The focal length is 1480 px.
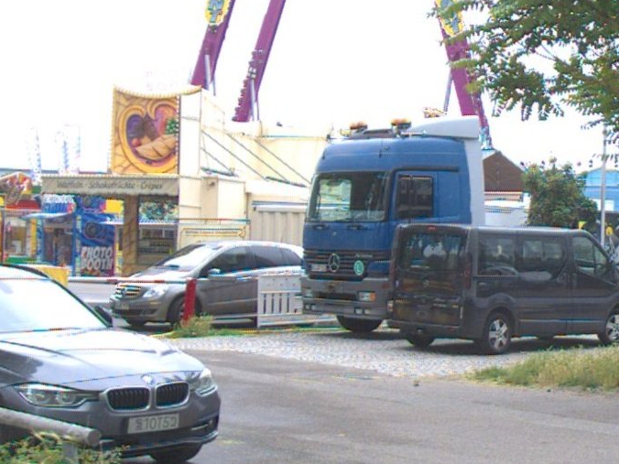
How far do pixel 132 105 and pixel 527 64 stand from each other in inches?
776

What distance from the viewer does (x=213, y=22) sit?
72.4 metres

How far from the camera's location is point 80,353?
35.1ft

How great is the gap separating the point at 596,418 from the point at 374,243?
446 inches

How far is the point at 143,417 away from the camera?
34.3ft

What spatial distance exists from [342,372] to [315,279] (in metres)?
7.47

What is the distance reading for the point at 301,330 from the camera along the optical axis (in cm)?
2808

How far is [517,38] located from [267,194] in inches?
777

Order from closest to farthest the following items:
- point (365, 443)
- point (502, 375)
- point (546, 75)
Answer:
point (365, 443) < point (546, 75) < point (502, 375)

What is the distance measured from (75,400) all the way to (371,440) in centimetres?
319

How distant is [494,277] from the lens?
22.9 m

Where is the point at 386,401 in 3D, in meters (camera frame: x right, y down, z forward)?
(0.82, 1.73, 15.80)

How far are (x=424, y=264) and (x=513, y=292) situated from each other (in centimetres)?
147

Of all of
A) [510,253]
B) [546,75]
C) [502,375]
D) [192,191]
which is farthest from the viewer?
[192,191]

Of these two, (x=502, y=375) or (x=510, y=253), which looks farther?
(x=510, y=253)

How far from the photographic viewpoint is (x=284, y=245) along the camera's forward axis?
29.3m

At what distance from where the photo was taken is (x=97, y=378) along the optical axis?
34.2 ft

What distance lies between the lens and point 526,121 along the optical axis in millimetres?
17038

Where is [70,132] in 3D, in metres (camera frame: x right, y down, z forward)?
(-11.02, -4.43, 70.85)

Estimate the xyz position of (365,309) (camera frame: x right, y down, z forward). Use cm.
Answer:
(97, 127, 2553)

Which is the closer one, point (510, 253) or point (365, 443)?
point (365, 443)

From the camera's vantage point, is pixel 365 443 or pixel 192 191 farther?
pixel 192 191

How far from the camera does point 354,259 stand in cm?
2586
